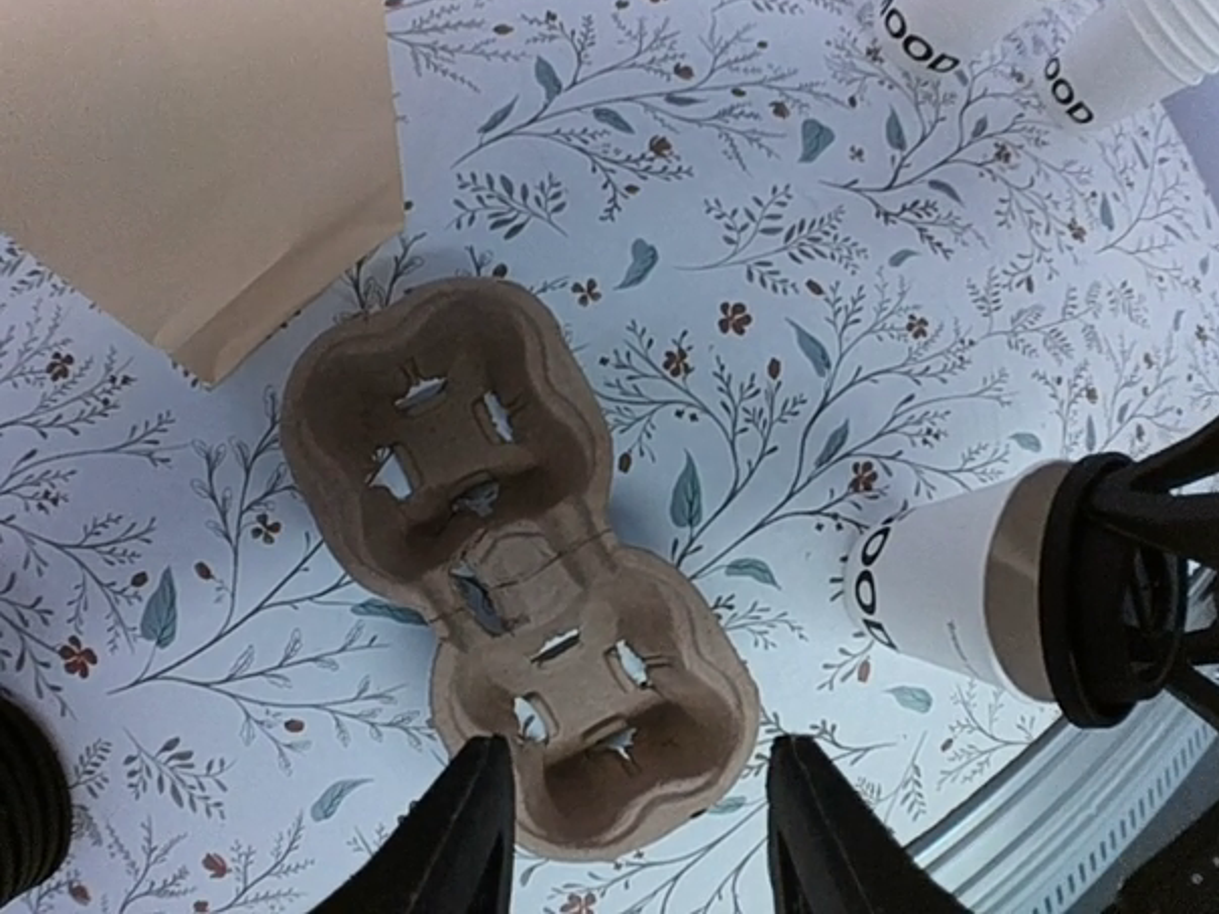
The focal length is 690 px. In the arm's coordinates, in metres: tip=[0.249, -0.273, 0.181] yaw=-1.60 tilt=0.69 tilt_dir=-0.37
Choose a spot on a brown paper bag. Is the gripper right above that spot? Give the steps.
Brown paper bag: at (198, 152)
Where the gripper would land: (535, 645)
Error right in the image ≈ -0.102 m
Error up in the image ≈ 0.126 m
Image right, in the arm's axes = (cos(yaw), sin(yaw)) = (cos(-1.60), sin(-1.60)) = (-0.029, -1.000)
Image up, in the arm's axes = (-sin(yaw), cos(yaw)) = (1.000, -0.029)
Move = error right · image right + error up · image up = -0.102 · (-0.029, -1.000) + 0.126 · (1.000, -0.029) = (0.129, 0.098) m
New position = tip + move = (0.249, -0.273) + (0.129, 0.098) = (0.378, -0.175) m
Length of the move = √(0.129² + 0.098²) = 0.162 m
Lined up (within 0.02 m)? 0.162 ≥ 0.02, so no
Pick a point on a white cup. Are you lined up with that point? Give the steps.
White cup: at (939, 586)
Where the gripper would land: (535, 645)
Error right in the image ≈ 0.136 m
Error up in the image ≈ 0.018 m
Image right, in the arm's axes = (cos(yaw), sin(yaw)) = (cos(-1.60), sin(-1.60)) = (-0.029, -1.000)
Image up, in the arm's axes = (-sin(yaw), cos(yaw)) = (1.000, -0.029)
Move = error right · image right + error up · image up = 0.136 · (-0.029, -1.000) + 0.018 · (1.000, -0.029) = (0.014, -0.137) m
New position = tip + move = (0.249, -0.273) + (0.014, -0.137) = (0.263, -0.410) m
Length of the move = √(0.014² + (-0.137)²) = 0.138 m
Lined up (within 0.02 m)? 0.138 ≥ 0.02, so no
